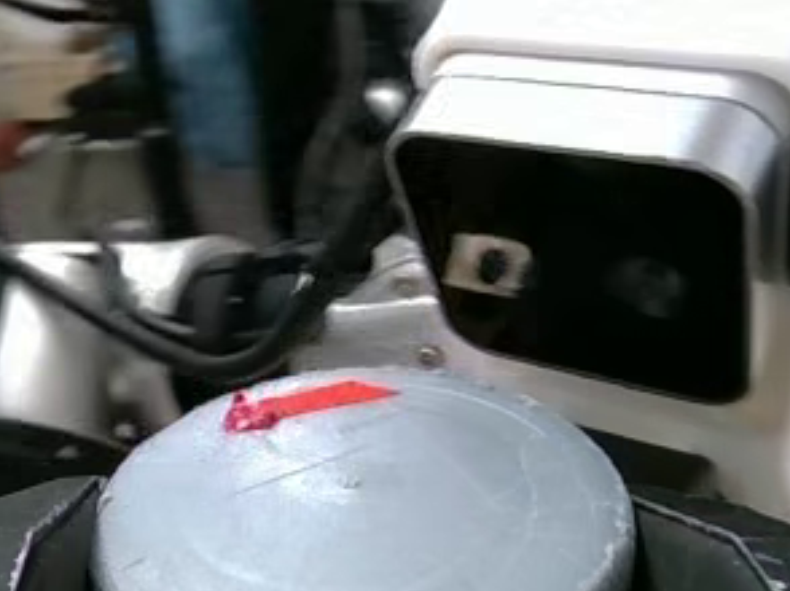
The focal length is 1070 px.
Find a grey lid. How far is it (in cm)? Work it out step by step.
Position in the image: (382, 578)
Edges: (95, 566), (630, 566)
Size in pixels = 630 - 95 = 535 px
Real size ≈ 4.2 cm
Depth = focal length · real size / size in pixels = 1070 · 4.2 / 535 = 8.4 cm
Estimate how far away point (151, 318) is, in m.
0.27
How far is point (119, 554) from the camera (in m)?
0.09
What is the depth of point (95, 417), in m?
0.27
